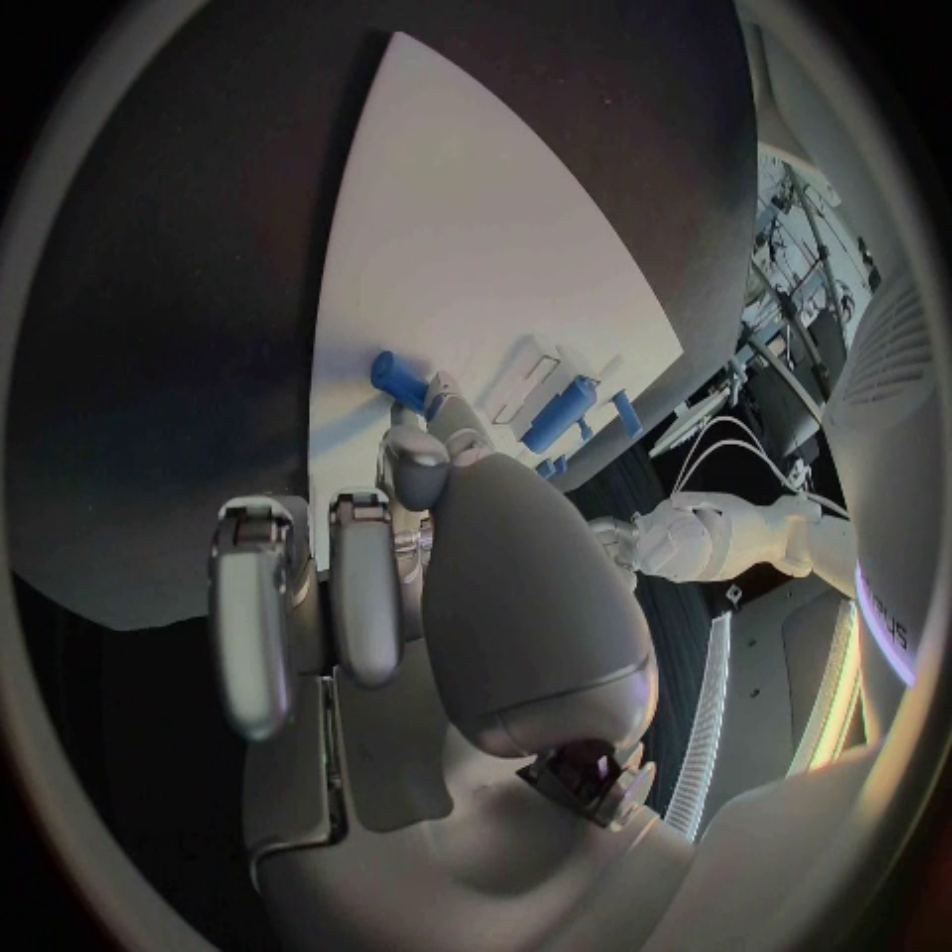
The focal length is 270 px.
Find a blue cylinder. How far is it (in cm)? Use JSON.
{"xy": [564, 411], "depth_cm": 17.3}
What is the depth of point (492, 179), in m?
0.067
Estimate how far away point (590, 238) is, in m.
0.099
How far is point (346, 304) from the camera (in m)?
0.081
